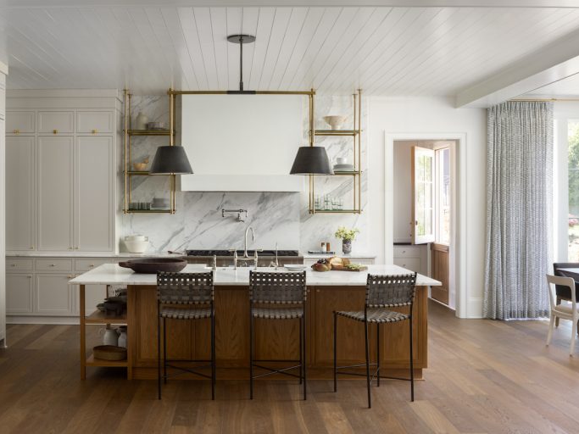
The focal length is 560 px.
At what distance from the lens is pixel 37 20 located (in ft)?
13.8

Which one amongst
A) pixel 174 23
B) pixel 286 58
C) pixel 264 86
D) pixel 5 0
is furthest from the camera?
pixel 264 86

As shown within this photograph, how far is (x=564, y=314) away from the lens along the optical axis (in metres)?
5.34

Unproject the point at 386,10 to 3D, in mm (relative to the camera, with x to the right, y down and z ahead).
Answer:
(686, -1465, 3938)

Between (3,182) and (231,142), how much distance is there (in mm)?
2461

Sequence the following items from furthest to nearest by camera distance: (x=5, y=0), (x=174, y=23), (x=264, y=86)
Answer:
1. (x=264, y=86)
2. (x=174, y=23)
3. (x=5, y=0)

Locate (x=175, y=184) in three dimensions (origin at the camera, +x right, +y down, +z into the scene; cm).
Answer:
(-143, -41, 702)

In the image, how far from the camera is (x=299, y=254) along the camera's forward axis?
672 centimetres

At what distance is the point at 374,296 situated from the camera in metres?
3.95

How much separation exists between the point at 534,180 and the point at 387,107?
2.02 metres

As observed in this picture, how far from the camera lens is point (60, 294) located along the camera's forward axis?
21.5 ft

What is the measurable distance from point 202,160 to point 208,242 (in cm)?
106

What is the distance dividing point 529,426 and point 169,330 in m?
2.72

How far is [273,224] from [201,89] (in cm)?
186

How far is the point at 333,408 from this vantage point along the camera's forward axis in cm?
390

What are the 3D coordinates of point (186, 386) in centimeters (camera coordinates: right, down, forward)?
(-80, 133, 437)

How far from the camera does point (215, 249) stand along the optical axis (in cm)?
699

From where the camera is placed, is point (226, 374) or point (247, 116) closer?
point (226, 374)

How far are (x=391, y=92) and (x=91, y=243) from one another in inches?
160

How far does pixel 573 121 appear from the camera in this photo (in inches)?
282

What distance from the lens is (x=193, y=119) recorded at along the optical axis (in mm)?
6619

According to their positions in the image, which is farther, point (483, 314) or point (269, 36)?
point (483, 314)
